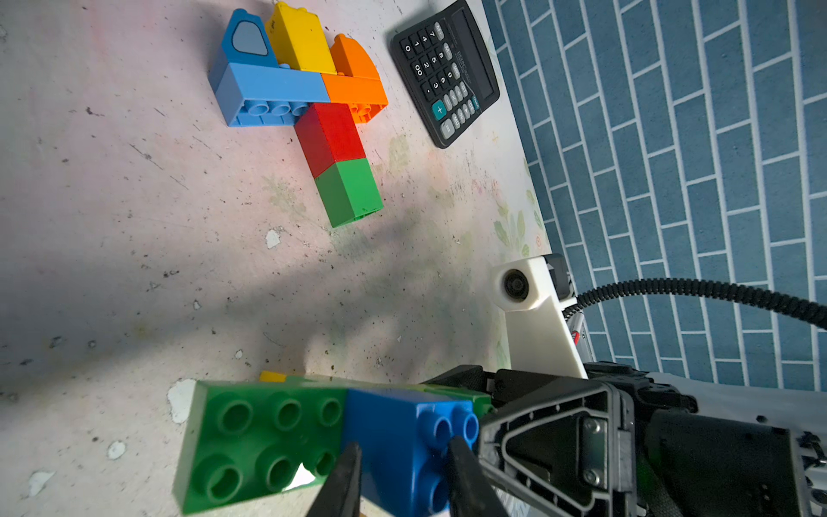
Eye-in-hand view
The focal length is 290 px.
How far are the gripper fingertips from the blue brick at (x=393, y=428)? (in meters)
0.006 m, roughly.
